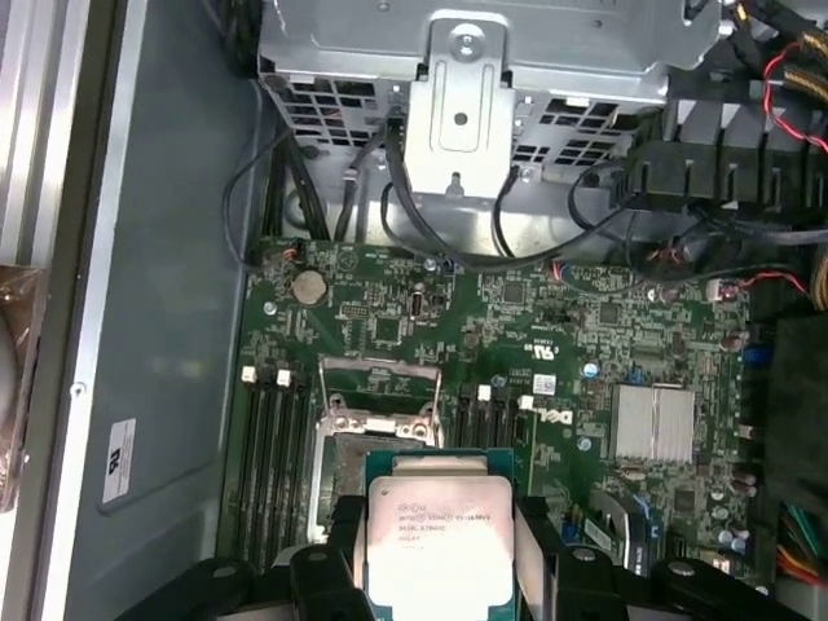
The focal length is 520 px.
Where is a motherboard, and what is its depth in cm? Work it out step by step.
Location: (375, 348)
Endpoints: (233, 402), (738, 425)
Size in the image = √((738 − 233)² + (425 − 402)²) = 506 px
Physical size ≈ 30.1 cm
Distance = focal length × physical size ÷ size in the image = 520 × 30.1 ÷ 506 = 30.9 cm
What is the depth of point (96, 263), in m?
0.164
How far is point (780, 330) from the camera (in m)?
0.274
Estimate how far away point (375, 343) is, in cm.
30.9
